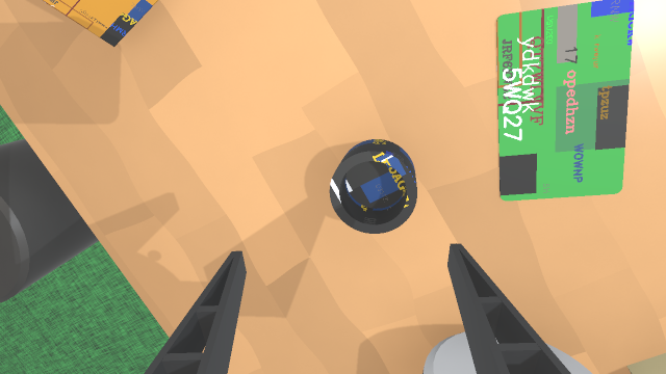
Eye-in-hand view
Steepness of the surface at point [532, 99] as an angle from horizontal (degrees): 0°
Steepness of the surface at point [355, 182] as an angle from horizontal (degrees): 0°
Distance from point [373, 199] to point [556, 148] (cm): 8.8 cm
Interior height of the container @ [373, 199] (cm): 2.0 cm
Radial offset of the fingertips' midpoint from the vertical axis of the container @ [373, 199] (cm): 0.4 cm
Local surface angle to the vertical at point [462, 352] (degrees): 0°
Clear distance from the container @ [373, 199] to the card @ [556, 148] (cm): 4.0 cm
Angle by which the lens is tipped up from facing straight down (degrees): 21°
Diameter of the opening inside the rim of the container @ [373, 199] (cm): 3.0 cm
